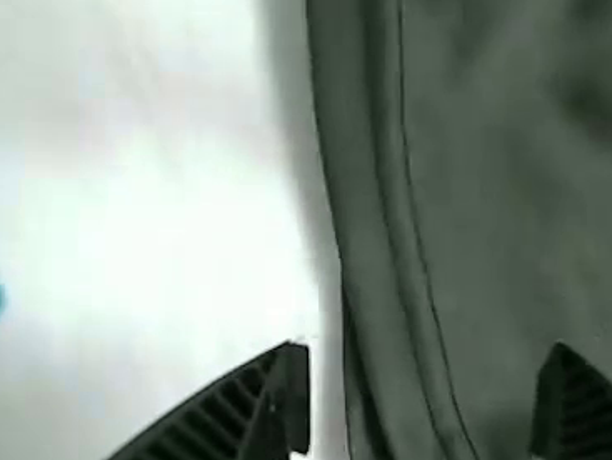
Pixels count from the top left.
<question>How far from the camera would you say the spot at 489,345 is, in millimeters? Roughly is fine. Reply in plain English.</question>
<answer>The image puts the spot at 489,345 at a depth of 180mm.</answer>
<question>Do you think the spot at 222,65 or the spot at 474,367 is closer to the camera? Reply in plain English.</question>
<answer>From the camera's viewpoint, the closer of the spot at 222,65 and the spot at 474,367 is the spot at 222,65.</answer>
<question>For this image, determine the depth of the spot at 502,320. Answer in millimeters. Roughly is fine. Reply in plain English.</question>
<answer>Looking through the camera, the spot at 502,320 is about 180mm away.</answer>
